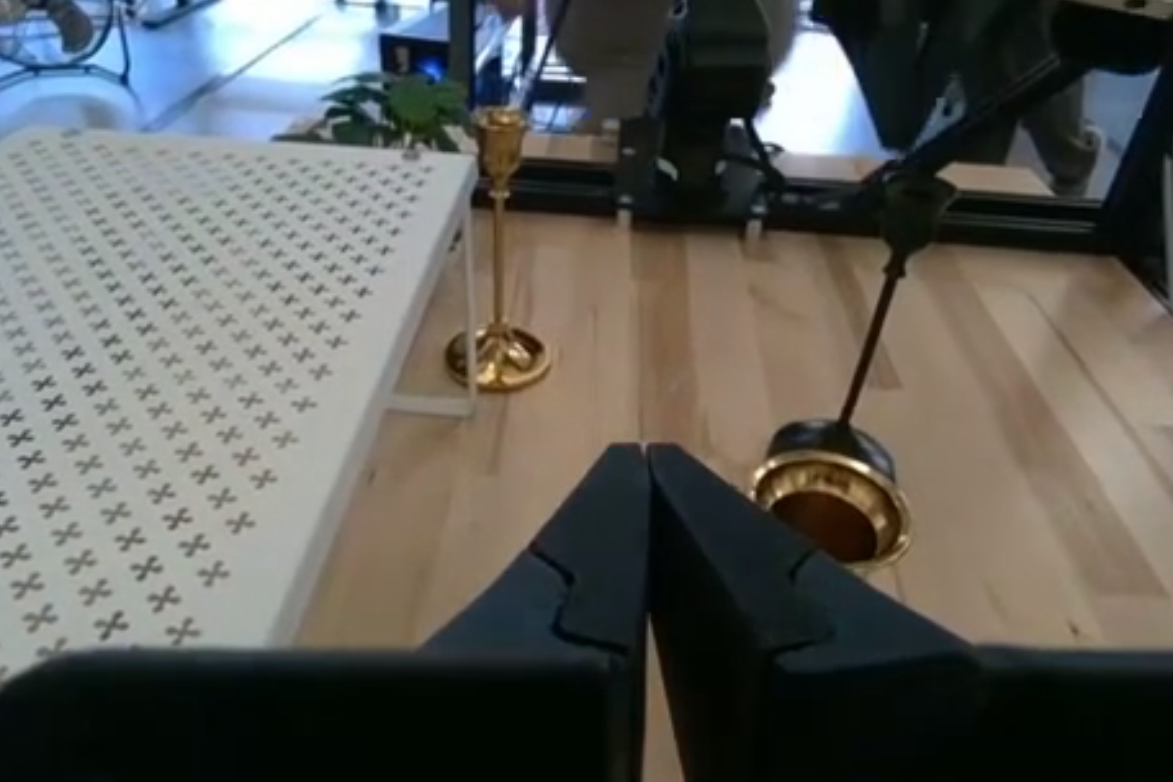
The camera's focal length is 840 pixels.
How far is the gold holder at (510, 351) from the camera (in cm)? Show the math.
Physical size ≈ 16.9 cm
Edge pixels: (499, 109), (499, 392)
Size in the image = 392 − 109 = 283 px
Depth = focal length × physical size ÷ size in the image = 840 × 16.9 ÷ 283 = 50.2 cm
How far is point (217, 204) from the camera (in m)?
0.36
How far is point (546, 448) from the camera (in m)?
0.47
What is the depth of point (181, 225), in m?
0.34
